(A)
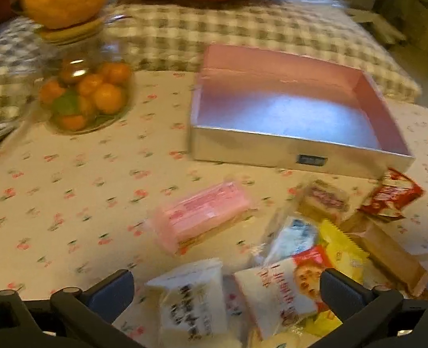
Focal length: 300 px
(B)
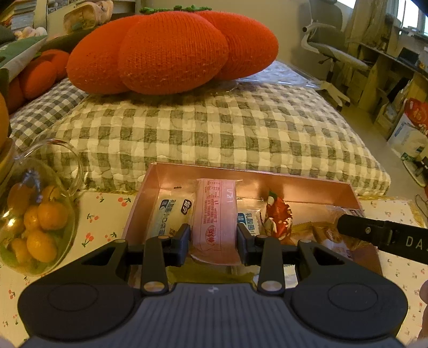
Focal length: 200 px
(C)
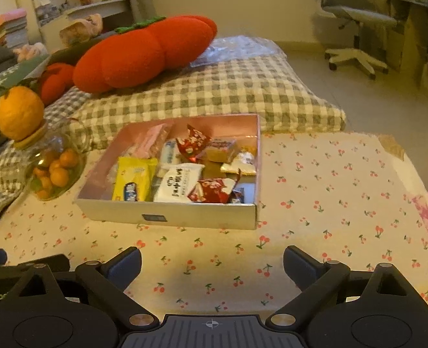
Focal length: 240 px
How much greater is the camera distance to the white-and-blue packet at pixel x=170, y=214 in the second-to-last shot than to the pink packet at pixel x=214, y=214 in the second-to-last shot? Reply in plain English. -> About 4.4 cm further away.
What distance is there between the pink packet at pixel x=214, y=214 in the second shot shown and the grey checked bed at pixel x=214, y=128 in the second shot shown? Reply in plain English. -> Estimated: 12.3 cm.
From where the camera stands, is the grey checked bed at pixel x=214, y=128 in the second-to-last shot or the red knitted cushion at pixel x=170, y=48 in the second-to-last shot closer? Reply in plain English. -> The red knitted cushion is nearer the lens.
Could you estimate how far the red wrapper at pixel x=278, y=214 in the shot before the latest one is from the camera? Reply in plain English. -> Somewhere near 19.0 cm.
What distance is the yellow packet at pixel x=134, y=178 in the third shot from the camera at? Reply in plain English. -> Roughly 32.7 cm from the viewpoint.
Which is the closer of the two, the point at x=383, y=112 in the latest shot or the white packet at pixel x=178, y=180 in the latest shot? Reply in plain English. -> The white packet at pixel x=178, y=180 in the latest shot, by the look of it.
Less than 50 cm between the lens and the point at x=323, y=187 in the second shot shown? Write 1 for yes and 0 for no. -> 1
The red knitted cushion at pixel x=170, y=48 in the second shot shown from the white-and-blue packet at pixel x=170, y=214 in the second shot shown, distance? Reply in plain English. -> I'd say 17.9 cm.
